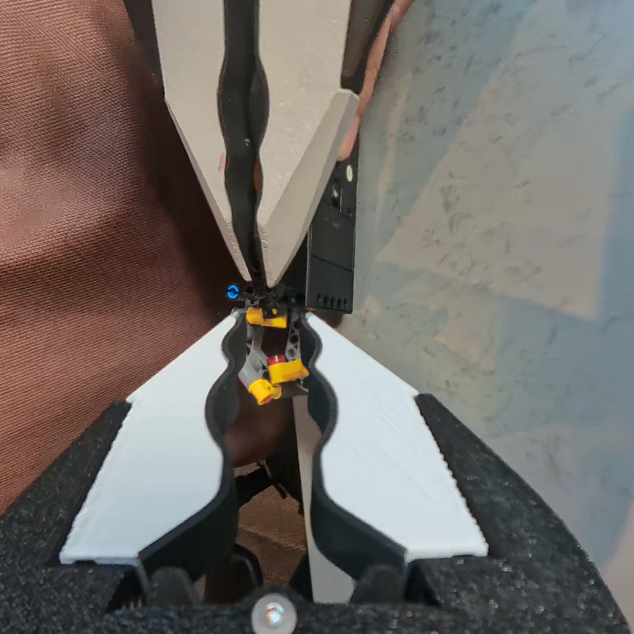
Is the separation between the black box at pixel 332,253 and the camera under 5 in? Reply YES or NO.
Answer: NO
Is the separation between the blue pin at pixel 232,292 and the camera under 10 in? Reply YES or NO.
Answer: YES
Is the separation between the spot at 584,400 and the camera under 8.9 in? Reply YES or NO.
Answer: YES
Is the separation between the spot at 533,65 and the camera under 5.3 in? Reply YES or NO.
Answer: NO
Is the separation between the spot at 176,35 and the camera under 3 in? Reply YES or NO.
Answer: NO
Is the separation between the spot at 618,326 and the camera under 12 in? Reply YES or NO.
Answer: YES
